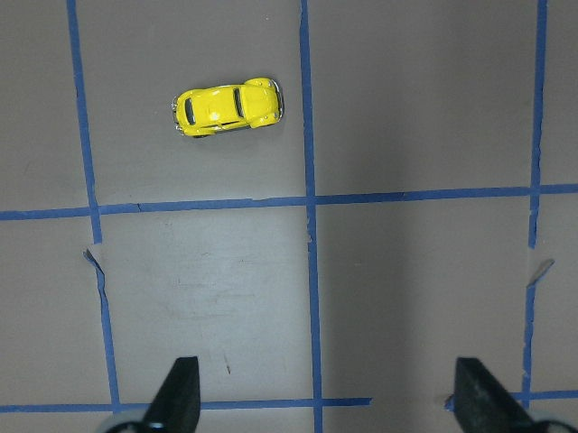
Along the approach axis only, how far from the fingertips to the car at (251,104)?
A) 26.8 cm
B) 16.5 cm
A) 26.8 cm
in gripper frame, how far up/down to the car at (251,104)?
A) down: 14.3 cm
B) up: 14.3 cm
B) up: 14.3 cm
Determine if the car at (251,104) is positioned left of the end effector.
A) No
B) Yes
B) Yes
